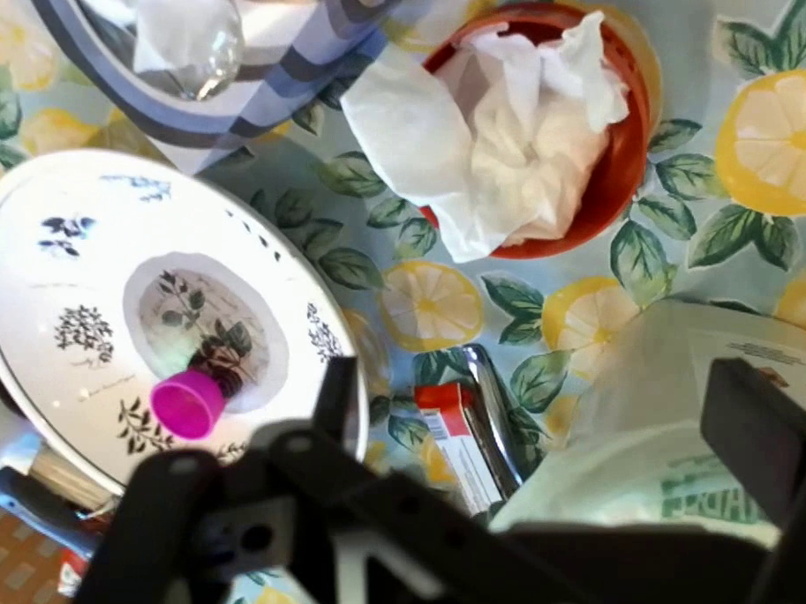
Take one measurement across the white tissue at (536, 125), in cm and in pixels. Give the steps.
True size ≈ 11.4 cm
Edge pixels: (373, 168), (625, 103)
Apparent size = √((625 - 373)² + (168 - 103)²) = 260 px
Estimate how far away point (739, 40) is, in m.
0.323
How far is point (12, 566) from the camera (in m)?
1.118
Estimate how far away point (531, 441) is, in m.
0.482
